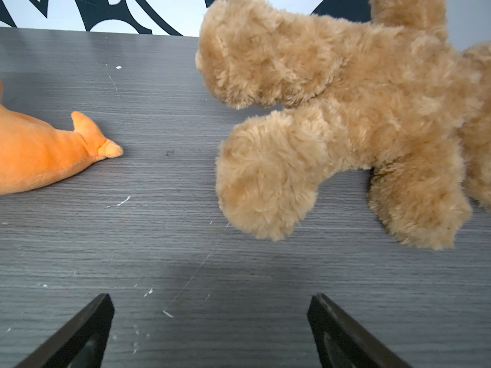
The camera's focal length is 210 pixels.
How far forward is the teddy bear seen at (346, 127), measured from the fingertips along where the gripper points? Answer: About 7 cm, forward only.
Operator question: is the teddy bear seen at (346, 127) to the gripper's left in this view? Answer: No
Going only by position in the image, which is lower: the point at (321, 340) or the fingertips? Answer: The point at (321, 340) is lower in the image.
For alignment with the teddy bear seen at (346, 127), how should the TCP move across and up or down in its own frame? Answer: It's 8 cm right and 6 cm up in the gripper's frame.
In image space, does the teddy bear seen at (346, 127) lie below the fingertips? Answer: No.
